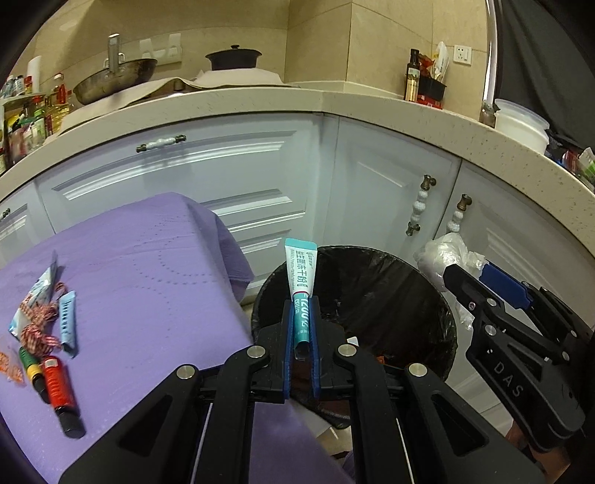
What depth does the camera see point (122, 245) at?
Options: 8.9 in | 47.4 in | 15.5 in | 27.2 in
8.9 in

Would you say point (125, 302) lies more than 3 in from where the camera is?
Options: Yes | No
Yes

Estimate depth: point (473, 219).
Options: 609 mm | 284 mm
284 mm

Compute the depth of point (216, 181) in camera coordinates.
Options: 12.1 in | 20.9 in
20.9 in

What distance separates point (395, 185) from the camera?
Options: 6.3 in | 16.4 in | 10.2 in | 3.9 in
16.4 in

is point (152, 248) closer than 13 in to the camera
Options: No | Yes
Yes

